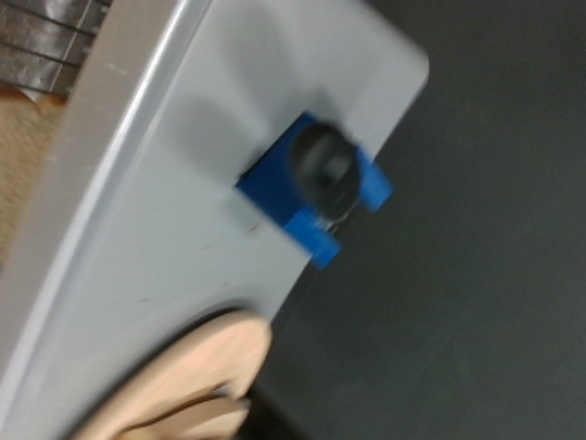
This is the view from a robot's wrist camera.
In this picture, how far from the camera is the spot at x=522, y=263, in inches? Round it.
17 in
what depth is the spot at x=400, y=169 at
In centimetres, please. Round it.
50 cm
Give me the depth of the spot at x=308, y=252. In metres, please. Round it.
0.25 m
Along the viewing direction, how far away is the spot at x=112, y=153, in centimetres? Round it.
20 cm
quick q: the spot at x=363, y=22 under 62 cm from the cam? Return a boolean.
true
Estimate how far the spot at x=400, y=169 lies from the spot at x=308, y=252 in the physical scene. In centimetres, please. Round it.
27 cm
